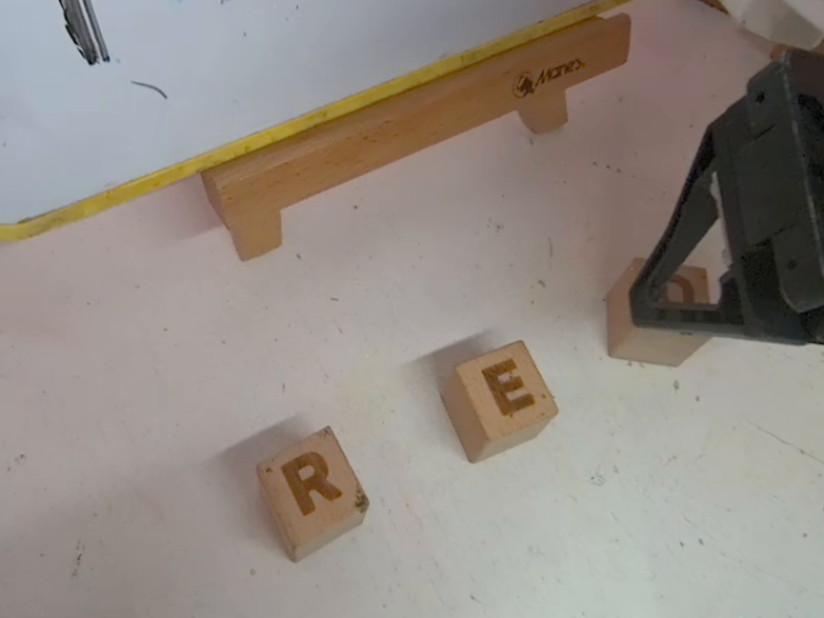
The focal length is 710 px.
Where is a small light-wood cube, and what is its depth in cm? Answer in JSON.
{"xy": [318, 502], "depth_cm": 23.7}
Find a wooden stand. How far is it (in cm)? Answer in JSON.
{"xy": [521, 81], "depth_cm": 28.5}
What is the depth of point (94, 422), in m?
0.275
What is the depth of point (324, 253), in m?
0.313
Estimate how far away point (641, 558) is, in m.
0.265
